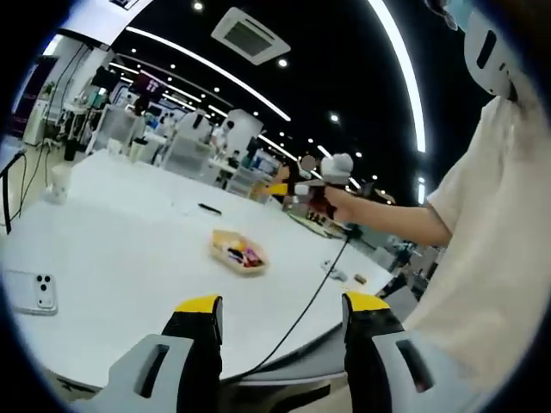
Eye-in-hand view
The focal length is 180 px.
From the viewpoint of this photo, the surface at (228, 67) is 9.9ft away.
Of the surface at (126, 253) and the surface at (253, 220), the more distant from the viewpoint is the surface at (253, 220).
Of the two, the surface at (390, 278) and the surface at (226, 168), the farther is the surface at (226, 168).
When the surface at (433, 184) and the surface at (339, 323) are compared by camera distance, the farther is the surface at (433, 184).
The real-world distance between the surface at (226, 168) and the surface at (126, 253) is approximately 10.6ft.
